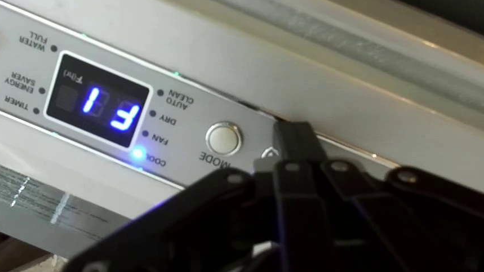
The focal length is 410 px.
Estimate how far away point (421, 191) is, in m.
0.11
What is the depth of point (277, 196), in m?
0.11
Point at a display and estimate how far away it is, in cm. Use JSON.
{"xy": [96, 99], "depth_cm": 17.9}
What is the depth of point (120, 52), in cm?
17.3
